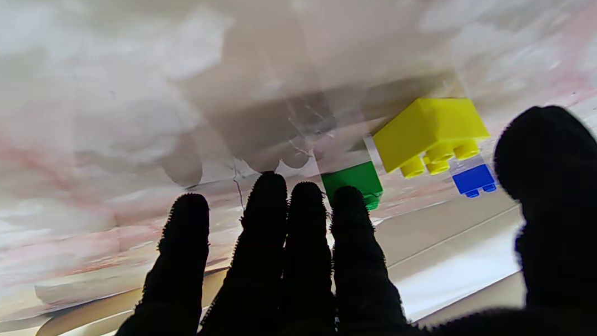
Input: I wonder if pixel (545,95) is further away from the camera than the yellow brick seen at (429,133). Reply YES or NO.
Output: YES
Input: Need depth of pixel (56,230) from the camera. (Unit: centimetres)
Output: Pixel (56,230) sits about 15.2 centimetres away.
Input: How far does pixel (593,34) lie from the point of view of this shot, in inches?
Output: I'd estimate 4.2 inches.
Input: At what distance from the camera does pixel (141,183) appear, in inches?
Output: 5.0 inches.
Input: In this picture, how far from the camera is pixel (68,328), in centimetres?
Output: Looks like 45.1 centimetres.
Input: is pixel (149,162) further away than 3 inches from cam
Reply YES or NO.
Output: YES
